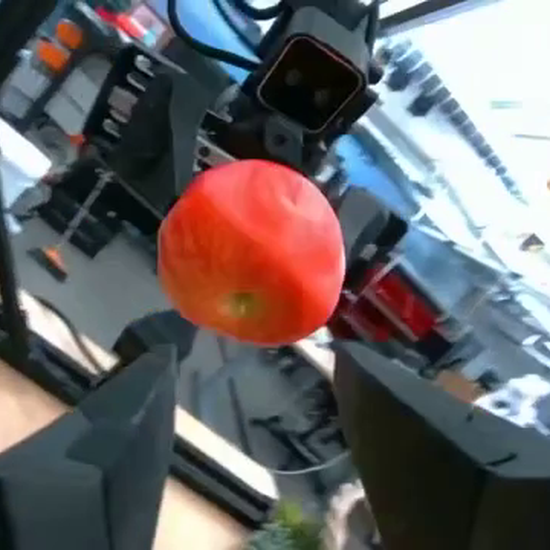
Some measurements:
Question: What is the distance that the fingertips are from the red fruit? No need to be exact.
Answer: 66 mm

